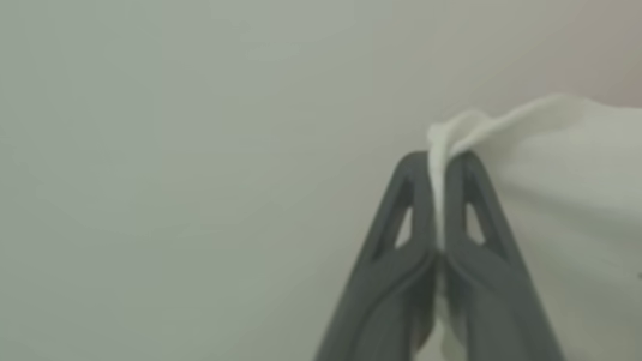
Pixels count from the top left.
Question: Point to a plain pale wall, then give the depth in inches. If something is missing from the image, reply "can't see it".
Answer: <63, 13>, 11.9 inches

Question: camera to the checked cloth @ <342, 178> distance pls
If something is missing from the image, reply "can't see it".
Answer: can't see it

